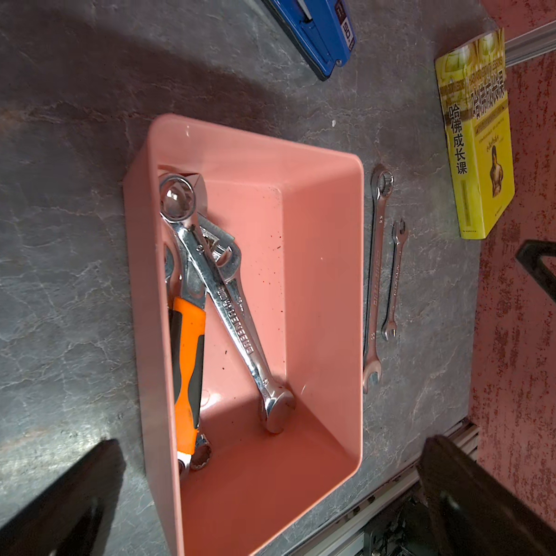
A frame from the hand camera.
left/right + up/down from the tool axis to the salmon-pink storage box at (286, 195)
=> Right: 1.3 centimeters; up: 2.0 centimeters
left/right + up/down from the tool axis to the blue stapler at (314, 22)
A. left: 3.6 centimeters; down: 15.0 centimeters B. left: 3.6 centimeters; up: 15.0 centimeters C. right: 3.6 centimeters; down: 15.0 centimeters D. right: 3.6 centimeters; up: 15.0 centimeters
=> D
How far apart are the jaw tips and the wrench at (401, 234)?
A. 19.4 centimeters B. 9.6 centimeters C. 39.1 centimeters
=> C
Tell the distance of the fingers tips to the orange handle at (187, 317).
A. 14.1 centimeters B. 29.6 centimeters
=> A
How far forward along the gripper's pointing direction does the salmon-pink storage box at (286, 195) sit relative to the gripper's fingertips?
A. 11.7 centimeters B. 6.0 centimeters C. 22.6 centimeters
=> C
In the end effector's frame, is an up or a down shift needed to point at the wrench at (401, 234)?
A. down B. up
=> A
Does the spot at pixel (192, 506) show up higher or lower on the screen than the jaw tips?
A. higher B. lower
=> B
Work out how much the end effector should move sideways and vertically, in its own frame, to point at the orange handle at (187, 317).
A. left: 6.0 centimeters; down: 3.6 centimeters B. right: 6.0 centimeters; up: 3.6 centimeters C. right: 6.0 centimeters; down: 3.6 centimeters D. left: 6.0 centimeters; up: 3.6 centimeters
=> A
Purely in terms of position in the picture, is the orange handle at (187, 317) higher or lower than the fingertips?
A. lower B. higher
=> B
